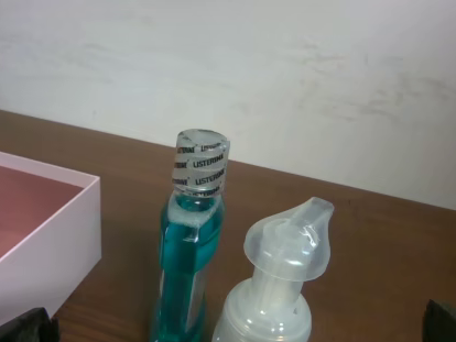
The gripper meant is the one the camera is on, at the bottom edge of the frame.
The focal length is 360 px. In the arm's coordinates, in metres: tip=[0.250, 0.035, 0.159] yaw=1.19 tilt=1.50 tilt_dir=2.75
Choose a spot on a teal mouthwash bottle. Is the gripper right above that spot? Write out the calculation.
Teal mouthwash bottle: pixel (194, 210)
Going straight down, the gripper lands: below the image
Error right in the image ≈ -0.012 m
Error up in the image ≈ 0.113 m
Image right, in the arm's axes = (cos(yaw), sin(yaw)) = (cos(1.19), sin(1.19)) = (0.372, 0.928)
Image up, in the arm's axes = (-sin(yaw), cos(yaw)) = (-0.928, 0.372)
Move = error right × image right + error up × image up = -0.012 × (0.372, 0.928) + 0.113 × (-0.928, 0.372) = (-0.109, 0.031) m
Target = tip + move = (0.250, 0.035) + (-0.109, 0.031) = (0.141, 0.066) m
Distance to move = √((-0.109)² + 0.031²) = 0.113 m
Lined up (within 0.02 m)? 0.113 ≥ 0.02, so no
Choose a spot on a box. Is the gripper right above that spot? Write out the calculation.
Box: pixel (4, 265)
Going straight down, the gripper lands: below the image
Error right in the image ≈ -0.120 m
Error up in the image ≈ 0.100 m
Image right, in the arm's axes = (cos(yaw), sin(yaw)) = (cos(1.19), sin(1.19)) = (0.372, 0.928)
Image up, in the arm's axes = (-sin(yaw), cos(yaw)) = (-0.928, 0.372)
Move = error right × image right + error up × image up = -0.120 × (0.372, 0.928) + 0.100 × (-0.928, 0.372) = (-0.137, -0.074) m
Target = tip + move = (0.250, 0.035) + (-0.137, -0.074) = (0.113, -0.039) m
Distance to move = √((-0.137)² + (-0.074)²) = 0.156 m
Lined up (within 0.02 m)? 0.156 ≥ 0.02, so no
